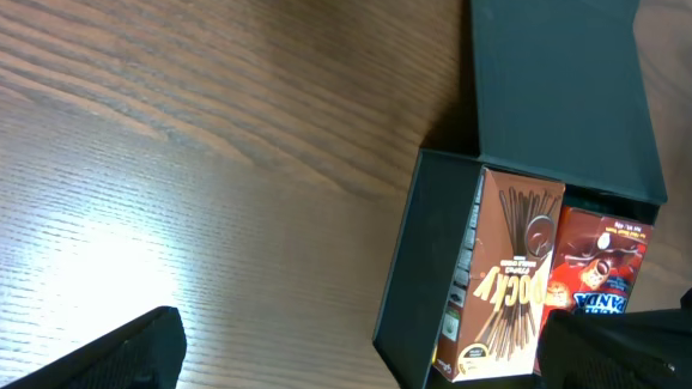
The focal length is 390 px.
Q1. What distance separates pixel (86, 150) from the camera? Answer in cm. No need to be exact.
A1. Roughly 25 cm from the viewpoint.

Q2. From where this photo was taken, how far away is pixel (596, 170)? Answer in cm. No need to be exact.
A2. It's about 29 cm away.

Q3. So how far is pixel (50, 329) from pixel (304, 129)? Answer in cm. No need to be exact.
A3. The distance is about 22 cm.

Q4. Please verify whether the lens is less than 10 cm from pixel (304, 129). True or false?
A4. false

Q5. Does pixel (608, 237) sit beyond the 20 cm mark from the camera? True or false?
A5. true

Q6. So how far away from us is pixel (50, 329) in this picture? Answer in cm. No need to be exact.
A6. Estimated at 27 cm.

